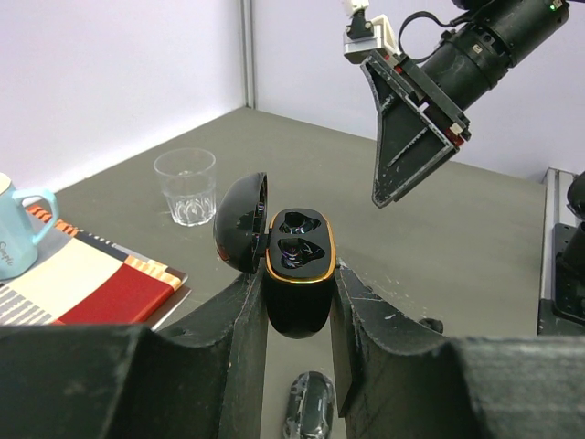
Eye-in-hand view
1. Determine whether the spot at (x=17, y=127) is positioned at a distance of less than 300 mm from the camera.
no
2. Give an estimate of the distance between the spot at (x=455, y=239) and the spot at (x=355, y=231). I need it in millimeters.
147 mm
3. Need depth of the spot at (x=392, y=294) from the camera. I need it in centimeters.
43.1 cm
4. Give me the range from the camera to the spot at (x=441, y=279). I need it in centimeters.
45.4 cm
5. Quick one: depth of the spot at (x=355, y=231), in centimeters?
52.5 cm
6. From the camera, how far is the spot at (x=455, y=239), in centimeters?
52.0 cm
